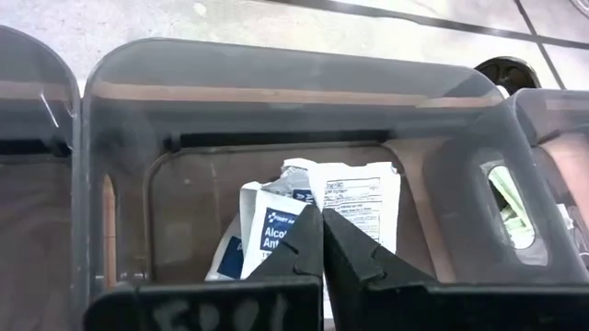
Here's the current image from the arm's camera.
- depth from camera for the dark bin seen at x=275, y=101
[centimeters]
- Its depth is about 15 cm.
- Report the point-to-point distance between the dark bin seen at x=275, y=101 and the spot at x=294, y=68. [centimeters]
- It's about 2 cm.
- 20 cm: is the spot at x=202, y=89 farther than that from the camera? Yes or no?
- no
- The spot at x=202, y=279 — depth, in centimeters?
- About 16 cm from the camera.
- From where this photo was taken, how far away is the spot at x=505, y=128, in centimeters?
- I'd say 16 cm.
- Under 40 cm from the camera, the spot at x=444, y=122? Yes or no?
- yes
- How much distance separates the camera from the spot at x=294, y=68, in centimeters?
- Estimated at 13 cm.
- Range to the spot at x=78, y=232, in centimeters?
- Roughly 8 cm.
